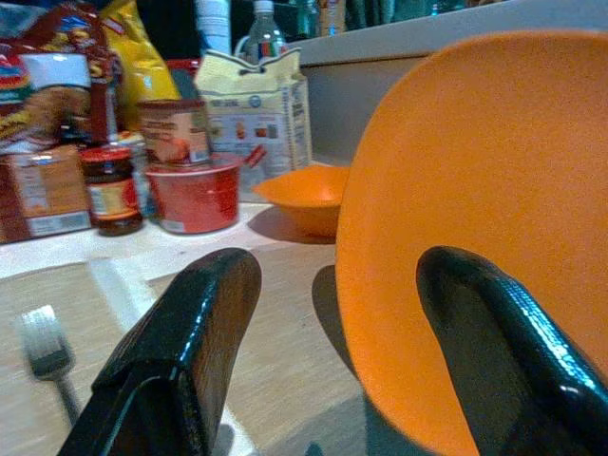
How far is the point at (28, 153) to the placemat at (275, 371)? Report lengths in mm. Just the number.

435

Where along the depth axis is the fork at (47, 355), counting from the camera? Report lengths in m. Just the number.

0.276

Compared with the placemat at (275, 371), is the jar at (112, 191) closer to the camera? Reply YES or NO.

NO.

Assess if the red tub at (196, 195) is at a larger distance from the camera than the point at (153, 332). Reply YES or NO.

YES.

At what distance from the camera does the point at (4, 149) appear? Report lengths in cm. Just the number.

46.5

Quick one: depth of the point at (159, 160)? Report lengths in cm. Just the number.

51.8

